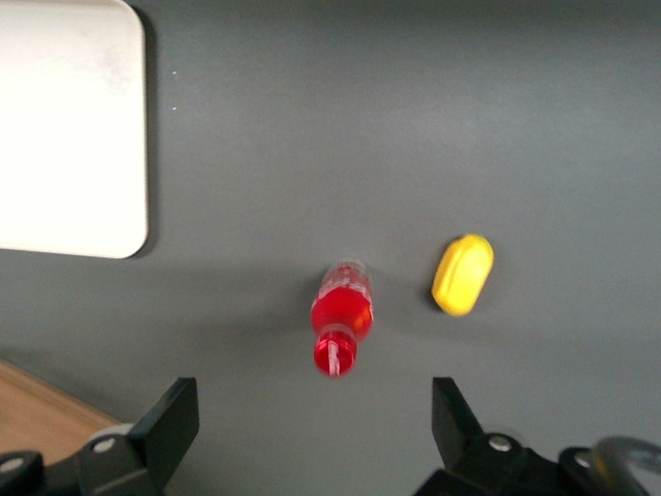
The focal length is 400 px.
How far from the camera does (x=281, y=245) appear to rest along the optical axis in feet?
1.416

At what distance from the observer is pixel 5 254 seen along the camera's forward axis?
458 mm

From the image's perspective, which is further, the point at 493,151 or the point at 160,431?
the point at 493,151

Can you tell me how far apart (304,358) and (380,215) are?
183 millimetres

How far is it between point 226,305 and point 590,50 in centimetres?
45.1

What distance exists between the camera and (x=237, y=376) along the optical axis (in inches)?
18.27

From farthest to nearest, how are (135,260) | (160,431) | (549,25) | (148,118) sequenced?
(135,260) > (148,118) > (549,25) > (160,431)

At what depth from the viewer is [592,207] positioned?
40.1cm

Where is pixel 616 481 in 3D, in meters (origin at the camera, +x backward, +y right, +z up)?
(-0.082, 0.059, -0.049)

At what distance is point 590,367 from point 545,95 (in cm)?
29.3

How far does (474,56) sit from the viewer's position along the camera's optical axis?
0.384 m

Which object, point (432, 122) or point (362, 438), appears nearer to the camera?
point (432, 122)

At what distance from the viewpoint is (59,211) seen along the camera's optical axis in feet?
1.452

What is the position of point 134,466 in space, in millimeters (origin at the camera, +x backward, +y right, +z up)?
(-83, -42, -46)

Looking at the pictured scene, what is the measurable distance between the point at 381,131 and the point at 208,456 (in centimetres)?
43.4

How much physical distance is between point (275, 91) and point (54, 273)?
0.330 metres

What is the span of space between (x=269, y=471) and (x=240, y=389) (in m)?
0.114

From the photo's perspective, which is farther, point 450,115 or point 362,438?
point 362,438

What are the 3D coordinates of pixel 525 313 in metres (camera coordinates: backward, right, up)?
(-0.426, 0.204, -0.070)

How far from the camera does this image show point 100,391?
0.482 m

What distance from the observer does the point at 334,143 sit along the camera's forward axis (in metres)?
0.408

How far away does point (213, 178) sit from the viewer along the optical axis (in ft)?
1.392

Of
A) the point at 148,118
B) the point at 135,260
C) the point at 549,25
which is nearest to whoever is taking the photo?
the point at 549,25
